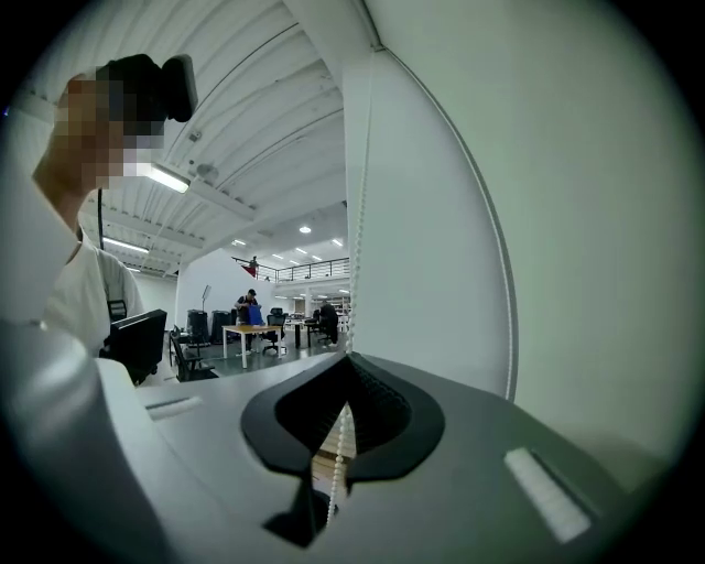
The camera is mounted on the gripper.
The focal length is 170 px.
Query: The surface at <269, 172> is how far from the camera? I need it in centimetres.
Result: 146.6
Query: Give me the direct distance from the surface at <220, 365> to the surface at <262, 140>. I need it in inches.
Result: 126.2
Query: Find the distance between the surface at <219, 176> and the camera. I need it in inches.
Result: 53.5
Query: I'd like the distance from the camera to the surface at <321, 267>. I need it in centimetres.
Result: 426.0
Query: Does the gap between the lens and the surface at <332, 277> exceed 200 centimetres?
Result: yes
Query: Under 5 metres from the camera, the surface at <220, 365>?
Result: yes
